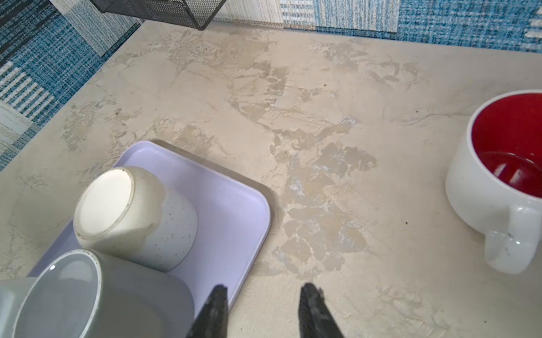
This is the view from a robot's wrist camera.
Question: More than 11 centimetres between the camera and the cream speckled mug located at [134, 215]?
[1] No
[2] Yes
Answer: 2

Question: what is distance between the lavender tray located at [229, 211] and the cream speckled mug located at [134, 215]
[1] 10.5 centimetres
[2] 5.1 centimetres
[3] 21.7 centimetres
Answer: 1

Question: the lavender tray located at [229, 211] further than 70 centimetres from cam
[1] Yes
[2] No
Answer: 2

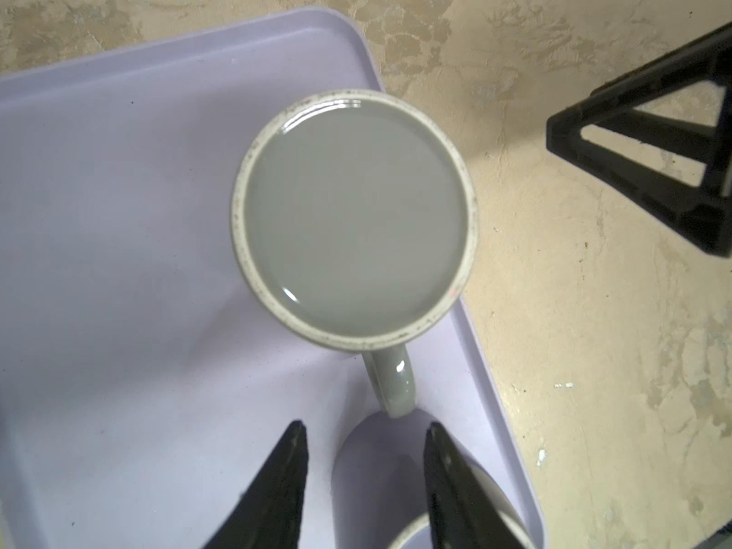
Question: More than 8.7 centimetres between the camera and the lilac tray located at [89, 238]?
[1] No
[2] Yes
Answer: 2

Question: what is distance between point [151, 151] and the lilac tray located at [89, 238]
[1] 42.7 centimetres
[2] 22.2 centimetres
[3] 6.0 centimetres
[4] 11.6 centimetres
Answer: 3

Question: the grey mug located at [353, 218] further than 21 centimetres from cam
[1] No
[2] Yes
Answer: 1

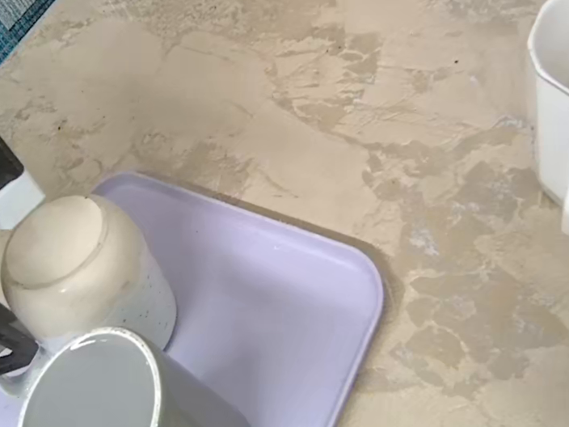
Question: More than 42 centimetres between the camera and the cream mug located at [77, 260]?
[1] No
[2] Yes
Answer: 1

Question: what is distance between the cream mug located at [77, 260] and point [200, 413]
[1] 11.0 centimetres
[2] 57.8 centimetres
[3] 33.3 centimetres
[4] 19.1 centimetres
Answer: 1

Question: point [200, 413] further than 15 centimetres from cam
[1] Yes
[2] No
Answer: 1

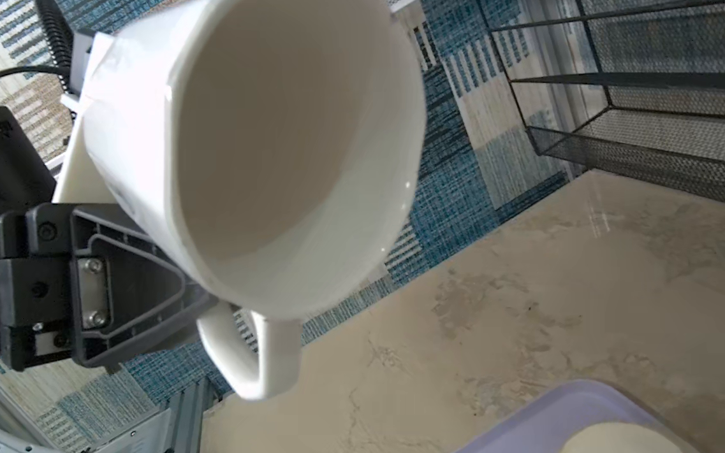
Question: More than 30 centimetres between the camera and point [587, 381]?
[1] No
[2] Yes
Answer: 2

Question: what is distance between point [273, 306] and point [560, 172]
[1] 328.8 centimetres
[2] 160.0 centimetres
[3] 77.9 centimetres
Answer: 3

Question: point [560, 172] further than 100 centimetres from cam
[1] No
[2] Yes
Answer: 1

